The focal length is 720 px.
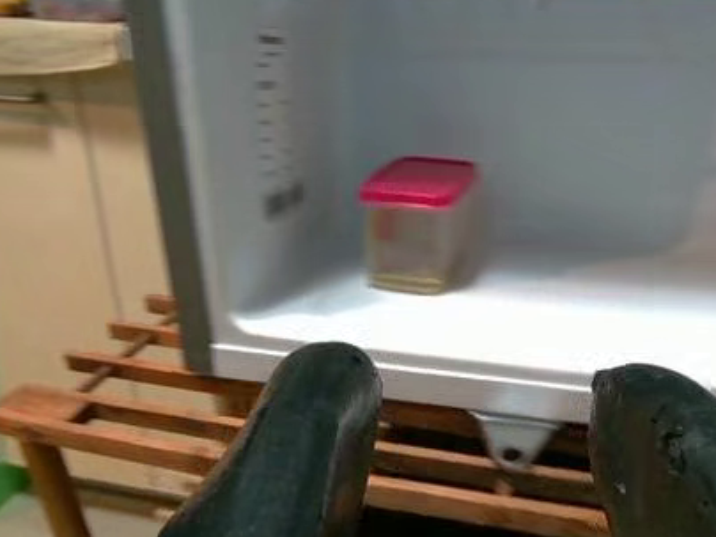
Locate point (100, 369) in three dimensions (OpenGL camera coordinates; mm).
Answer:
(-164, -65, -472)

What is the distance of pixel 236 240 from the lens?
44.0 cm

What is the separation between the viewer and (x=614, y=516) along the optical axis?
0.09 meters

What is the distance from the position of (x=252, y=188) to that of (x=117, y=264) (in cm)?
58.8

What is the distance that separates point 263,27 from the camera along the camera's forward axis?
0.45 meters

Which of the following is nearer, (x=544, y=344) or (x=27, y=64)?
(x=544, y=344)

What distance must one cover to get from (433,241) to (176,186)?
0.15 meters

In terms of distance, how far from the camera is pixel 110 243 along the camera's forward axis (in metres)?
0.98

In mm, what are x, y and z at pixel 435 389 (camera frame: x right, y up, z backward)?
(42, -65, -380)

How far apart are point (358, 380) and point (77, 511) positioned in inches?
17.59

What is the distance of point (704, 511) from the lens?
0.06 m

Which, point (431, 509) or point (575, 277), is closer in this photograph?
point (431, 509)

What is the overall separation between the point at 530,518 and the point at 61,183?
0.82 metres

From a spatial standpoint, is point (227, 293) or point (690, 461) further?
point (227, 293)

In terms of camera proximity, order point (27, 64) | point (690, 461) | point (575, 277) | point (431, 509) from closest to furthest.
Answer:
1. point (690, 461)
2. point (431, 509)
3. point (575, 277)
4. point (27, 64)

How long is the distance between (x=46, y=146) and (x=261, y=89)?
2.001ft

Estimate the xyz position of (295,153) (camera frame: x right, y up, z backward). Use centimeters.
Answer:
(-4.2, 7.8, -50.0)

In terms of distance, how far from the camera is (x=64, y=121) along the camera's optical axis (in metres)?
0.94

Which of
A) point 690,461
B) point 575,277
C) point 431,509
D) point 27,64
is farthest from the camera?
point 27,64

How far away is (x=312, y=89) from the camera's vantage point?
0.51 m

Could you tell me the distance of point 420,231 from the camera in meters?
0.44

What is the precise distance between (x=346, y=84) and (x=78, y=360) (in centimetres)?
26.4

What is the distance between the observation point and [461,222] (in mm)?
474
